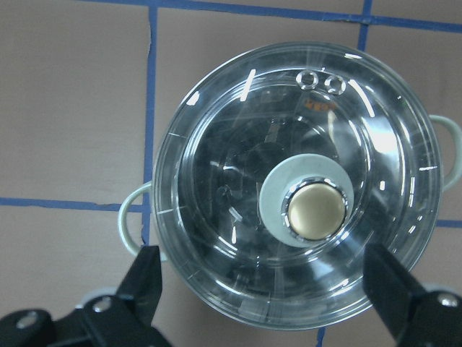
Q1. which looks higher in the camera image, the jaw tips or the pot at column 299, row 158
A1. the pot at column 299, row 158

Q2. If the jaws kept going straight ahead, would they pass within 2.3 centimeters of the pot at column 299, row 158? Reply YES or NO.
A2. NO

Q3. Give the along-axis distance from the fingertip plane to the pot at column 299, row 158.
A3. ~9.0 centimeters

